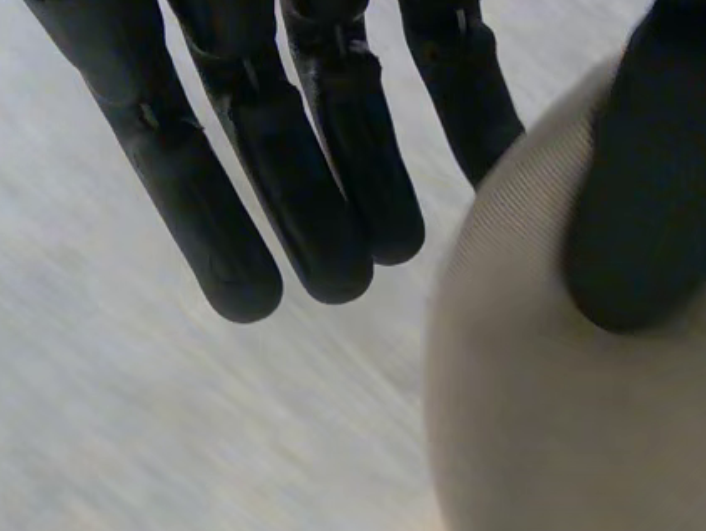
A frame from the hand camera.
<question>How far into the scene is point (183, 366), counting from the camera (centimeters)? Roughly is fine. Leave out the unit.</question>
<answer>62</answer>
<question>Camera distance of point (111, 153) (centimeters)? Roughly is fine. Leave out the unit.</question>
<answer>64</answer>
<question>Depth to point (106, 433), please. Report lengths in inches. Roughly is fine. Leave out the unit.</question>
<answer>23</answer>
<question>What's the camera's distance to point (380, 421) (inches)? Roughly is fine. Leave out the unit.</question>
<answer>25</answer>
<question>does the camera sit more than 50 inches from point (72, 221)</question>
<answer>No</answer>
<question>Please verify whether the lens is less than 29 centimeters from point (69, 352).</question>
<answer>No</answer>
